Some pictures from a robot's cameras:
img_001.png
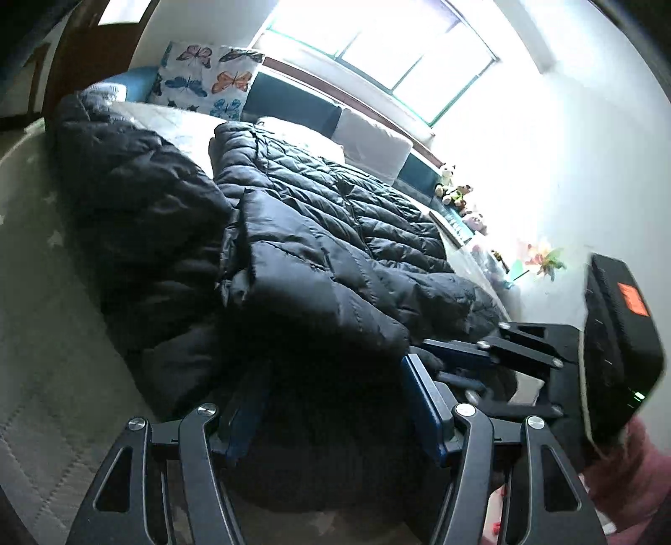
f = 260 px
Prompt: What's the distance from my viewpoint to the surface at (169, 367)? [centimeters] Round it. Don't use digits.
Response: Twelve centimetres

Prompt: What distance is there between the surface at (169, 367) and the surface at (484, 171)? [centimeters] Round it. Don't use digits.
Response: Two hundred sixty-eight centimetres

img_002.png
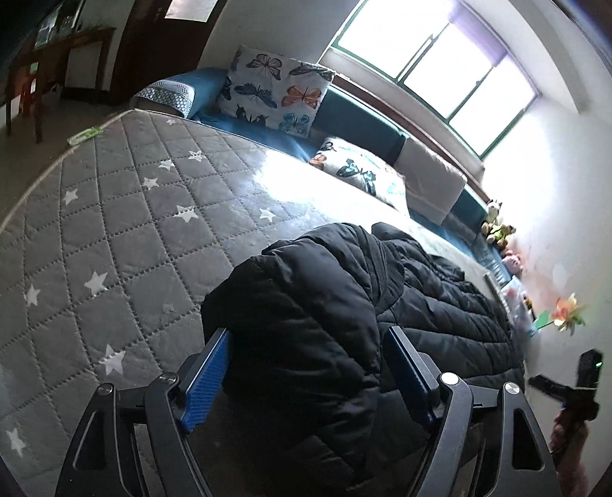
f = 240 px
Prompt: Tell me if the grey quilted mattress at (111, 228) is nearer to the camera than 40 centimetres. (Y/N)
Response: Y

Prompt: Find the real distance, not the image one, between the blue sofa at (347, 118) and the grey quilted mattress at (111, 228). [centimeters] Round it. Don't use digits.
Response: One hundred sixty-nine centimetres

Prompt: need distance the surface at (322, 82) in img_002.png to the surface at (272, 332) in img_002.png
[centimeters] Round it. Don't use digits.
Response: One hundred sixty-seven centimetres

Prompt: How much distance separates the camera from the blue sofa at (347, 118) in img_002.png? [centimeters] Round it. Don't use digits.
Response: One hundred fifty-three centimetres

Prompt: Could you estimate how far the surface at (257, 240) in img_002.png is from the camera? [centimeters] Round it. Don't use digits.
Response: Twenty-nine centimetres

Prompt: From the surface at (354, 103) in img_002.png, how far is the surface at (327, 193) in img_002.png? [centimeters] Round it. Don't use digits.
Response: One hundred forty-one centimetres

